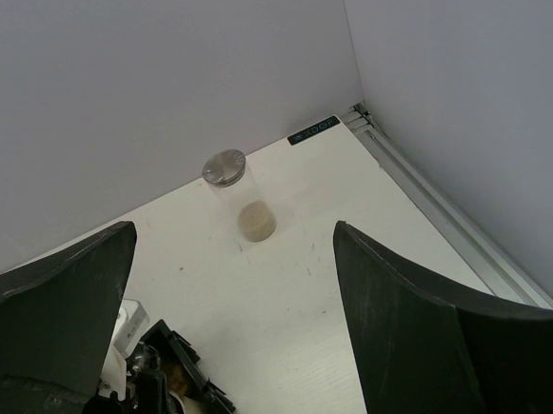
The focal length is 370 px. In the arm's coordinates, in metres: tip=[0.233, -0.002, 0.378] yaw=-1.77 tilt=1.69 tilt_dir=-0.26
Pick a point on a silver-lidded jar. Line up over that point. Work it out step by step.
Silver-lidded jar: at (239, 195)
Going straight down, the gripper lands: below the image
Offset right in the image ≈ -0.110 m
Offset up in the image ≈ 0.301 m
Image right, in the arm's axes = (cos(yaw), sin(yaw)) = (cos(-1.77), sin(-1.77)) = (-0.198, -0.980)
Image up, in the arm's axes = (-sin(yaw), cos(yaw)) = (0.980, -0.198)
Move = offset right × image right + offset up × image up = -0.110 × (-0.198, -0.980) + 0.301 × (0.980, -0.198) = (0.317, 0.048) m
Target = tip + move = (0.233, -0.002) + (0.317, 0.048) = (0.550, 0.046) m
Length of the move = √(0.317² + 0.048²) = 0.321 m
Lined up already (within 0.02 m)? 0.321 ≥ 0.02, so no
